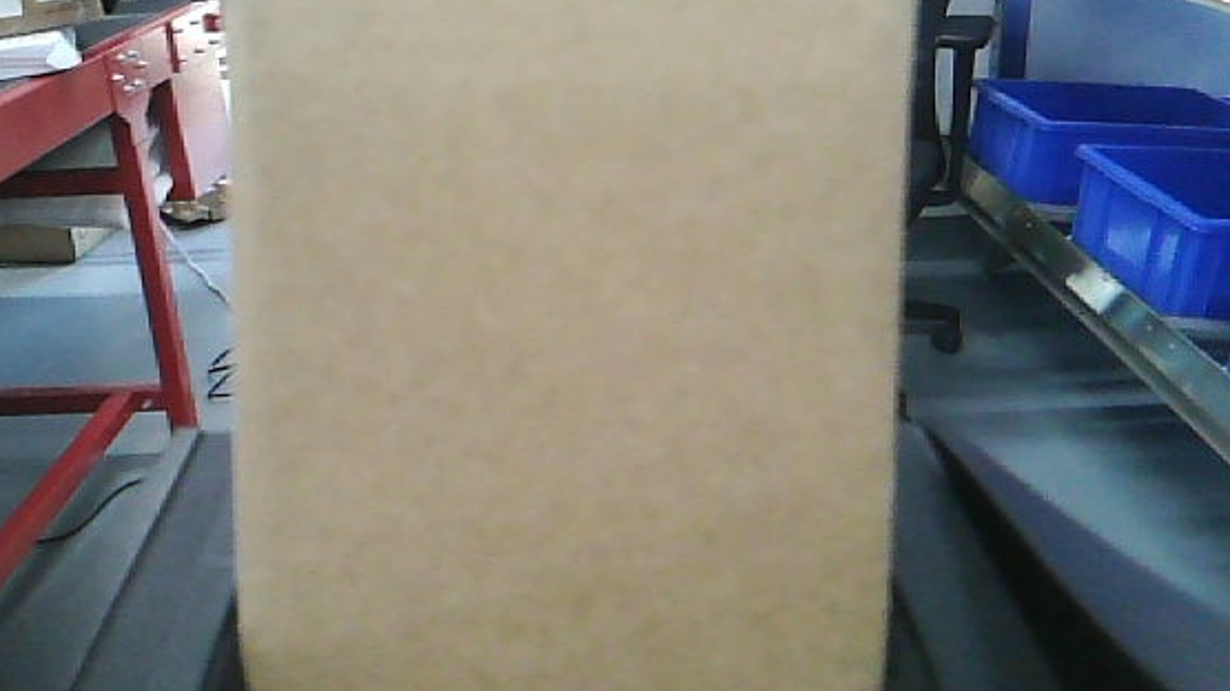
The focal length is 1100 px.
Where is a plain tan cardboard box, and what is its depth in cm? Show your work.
Pixel: (568, 213)
Edge pixels: (236, 234), (903, 234)
Apparent span = 903 − 236 = 667 px
True span ≈ 4.6 cm
Distance from the camera = focal length × true span ÷ apparent span = 1100 × 4.6 ÷ 667 = 7.6 cm
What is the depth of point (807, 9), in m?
0.074
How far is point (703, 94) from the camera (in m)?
0.074
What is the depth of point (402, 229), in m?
0.075
